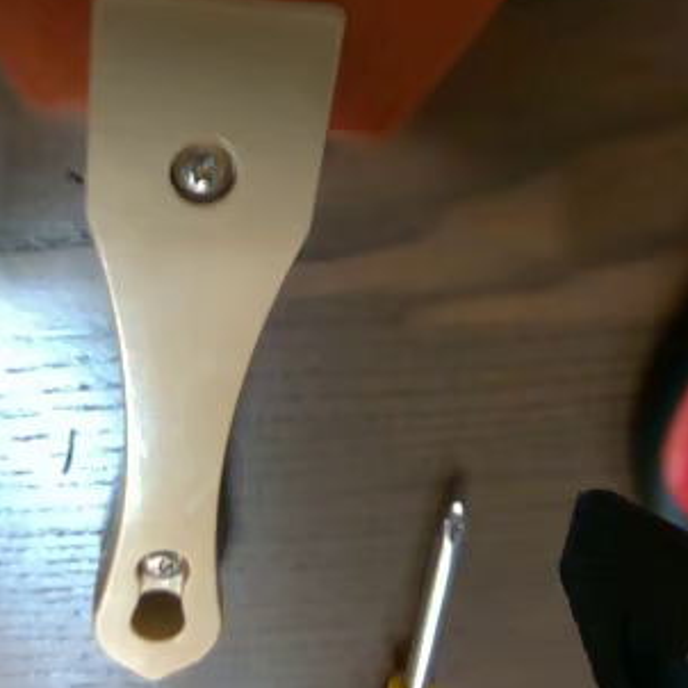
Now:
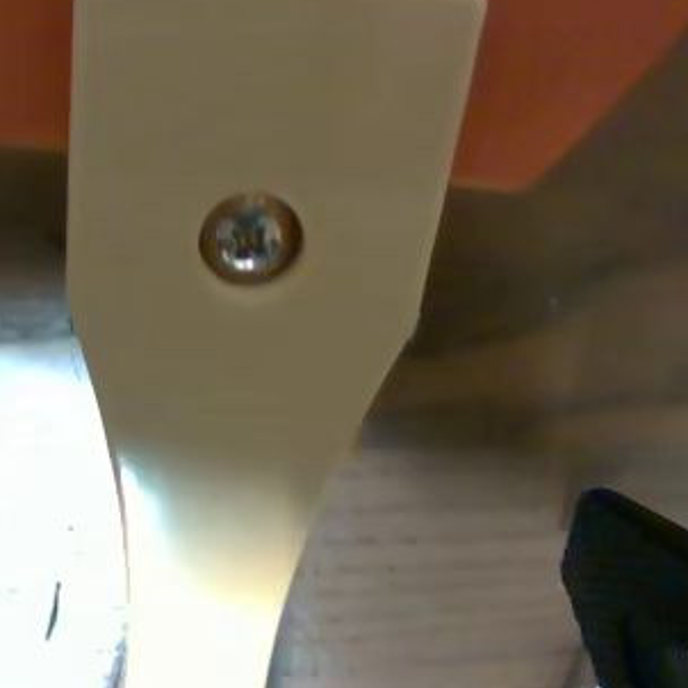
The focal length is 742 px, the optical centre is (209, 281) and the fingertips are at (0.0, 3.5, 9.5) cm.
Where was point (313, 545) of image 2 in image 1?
[253, 393]
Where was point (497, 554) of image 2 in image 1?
[387, 407]
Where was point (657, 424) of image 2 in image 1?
[496, 310]
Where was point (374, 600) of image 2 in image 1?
[300, 442]
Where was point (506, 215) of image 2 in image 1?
[377, 163]
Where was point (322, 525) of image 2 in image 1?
[259, 381]
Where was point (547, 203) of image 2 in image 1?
[405, 155]
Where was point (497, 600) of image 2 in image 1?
[388, 444]
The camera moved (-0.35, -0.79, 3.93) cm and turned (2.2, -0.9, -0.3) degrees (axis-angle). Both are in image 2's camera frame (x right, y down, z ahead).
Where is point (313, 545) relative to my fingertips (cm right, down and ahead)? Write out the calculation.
Match in image 1: (253, 393)
Lens distortion: small
Corrected for the turn = (253, 393) rotated by (-2.2, 0.9, 0.3) degrees = (264, 423)
Disparity in y = 423 - 545 = -122 px
Pixels from centre = 423 - 281 = 142 px
Depth = (focal length · move down - pixels from centre · move ahead) / disparity = (742 · (-0.79) - 142 · 3.93) / (-122) = (-586.18 - 558.06) / (-122) = -1144.24 / (-122) = 9.4 cm
Right of the camera = (x - centre x) · depth / focal length = (313 - 209) · 9.4 / 742 = 1.3 cm
Down from the camera = (y - centre y) · depth / focal length = (545 - 281) · 9.4 / 742 = 3.3 cm
From the fingertips = (right, down, depth) - fingertips = (1.3, 3.3, 9.4) - (0.0, 3.5, 9.5) = (1.3, -0.2, -0.1) cm
Is that point where the fingertips would close? yes
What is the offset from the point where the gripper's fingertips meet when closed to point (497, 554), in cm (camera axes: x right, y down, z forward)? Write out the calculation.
Match in image 1: (387, 407)
Lens distortion: small
Corrected for the turn = (387, 407) rotated by (-2.2, 0.9, 0.3) degrees = (400, 438)
Disparity in y = 438 - 554 = -116 px
Pixels from centre = 438 - 281 = 157 px
Depth = (focal length · move down - pixels from centre · move ahead) / disparity = (742 · (-0.79) - 157 · 3.93) / (-116) = (-586.18 - 617.01) / (-116) = -1203.19 / (-116) = 10.4 cm
Right of the camera = (x - centre x) · depth / focal length = (497 - 209) · 10.4 / 742 = 4.0 cm
Down from the camera = (y - centre y) · depth / focal length = (554 - 281) · 10.4 / 742 = 3.8 cm
From the fingertips = (right, down, depth) - fingertips = (4.0, 3.8, 10.4) - (0.0, 3.5, 9.5) = (4.0, 0.3, 0.9) cm
Is that point where the fingertips would close? maybe
